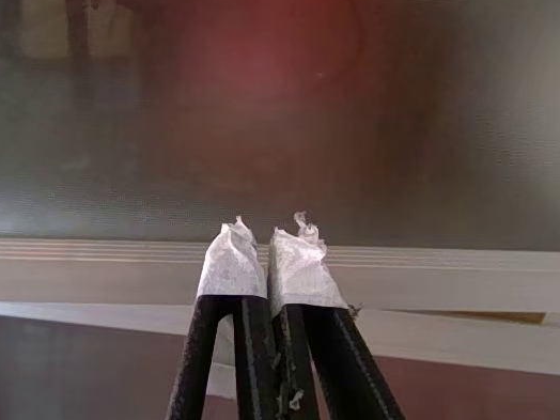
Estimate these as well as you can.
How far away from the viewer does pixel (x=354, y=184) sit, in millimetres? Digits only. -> 338
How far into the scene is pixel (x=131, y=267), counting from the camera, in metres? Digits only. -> 0.357
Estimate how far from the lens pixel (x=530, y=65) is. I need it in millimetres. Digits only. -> 306
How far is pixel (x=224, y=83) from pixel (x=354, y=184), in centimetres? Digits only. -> 7.9
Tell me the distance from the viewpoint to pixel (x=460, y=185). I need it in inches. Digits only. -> 13.3
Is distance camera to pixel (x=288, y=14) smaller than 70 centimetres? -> yes
